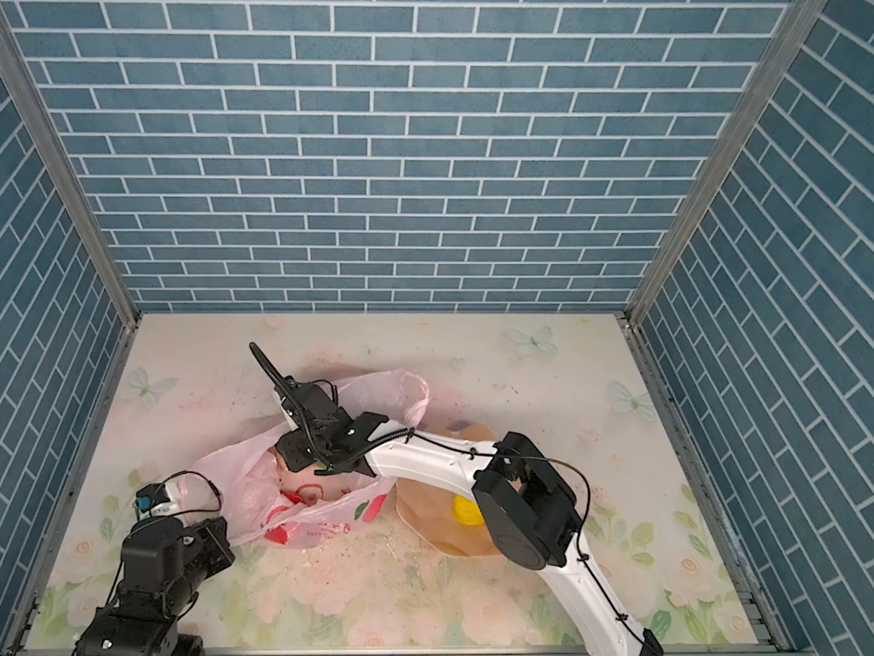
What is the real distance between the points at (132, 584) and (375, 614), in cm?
39.5
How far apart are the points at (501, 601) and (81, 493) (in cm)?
74.8
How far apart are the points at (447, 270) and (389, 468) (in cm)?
62.1
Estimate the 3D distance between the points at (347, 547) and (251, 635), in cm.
19.6
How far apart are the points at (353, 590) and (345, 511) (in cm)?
15.8
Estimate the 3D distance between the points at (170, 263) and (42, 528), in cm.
57.5
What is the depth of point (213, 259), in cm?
115.5
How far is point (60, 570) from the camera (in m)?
0.87
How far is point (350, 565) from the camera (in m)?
0.87
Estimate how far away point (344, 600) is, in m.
0.83
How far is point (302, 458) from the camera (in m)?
0.87
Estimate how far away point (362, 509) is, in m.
0.79
